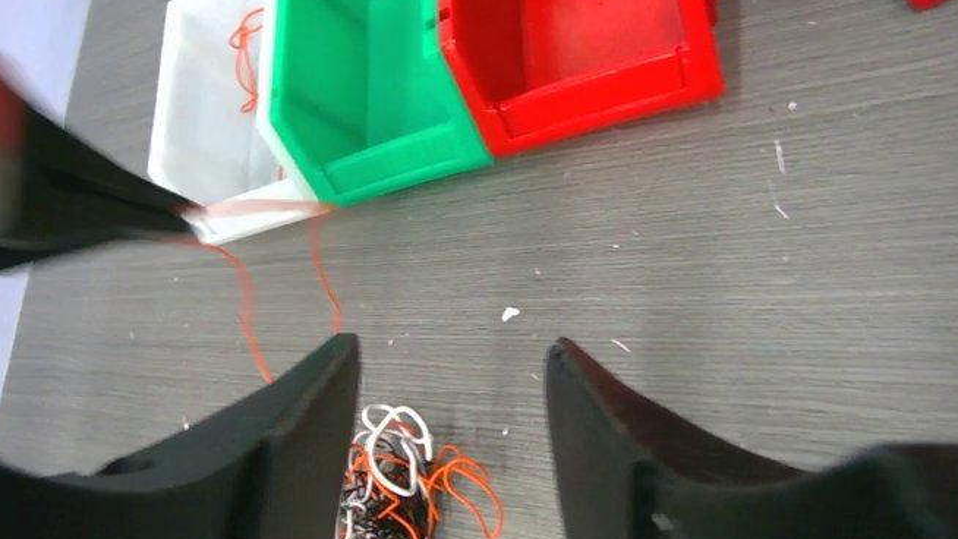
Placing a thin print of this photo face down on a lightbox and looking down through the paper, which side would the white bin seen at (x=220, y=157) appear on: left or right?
right

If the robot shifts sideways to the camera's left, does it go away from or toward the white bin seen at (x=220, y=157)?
toward

